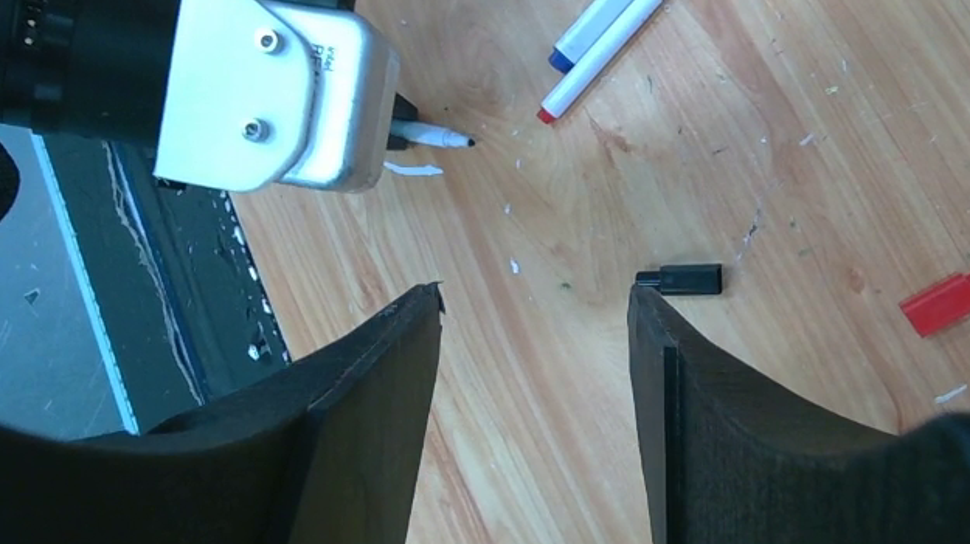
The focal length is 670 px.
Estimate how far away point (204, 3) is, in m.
0.147
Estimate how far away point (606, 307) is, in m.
0.285
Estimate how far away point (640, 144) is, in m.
0.282
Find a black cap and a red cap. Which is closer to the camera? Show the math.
Black cap: at (680, 279), depth ≈ 26.2 cm
Red cap: at (955, 299), depth ≈ 22.8 cm
Compare the depths: 22.8 < 26.2
Answer: red cap
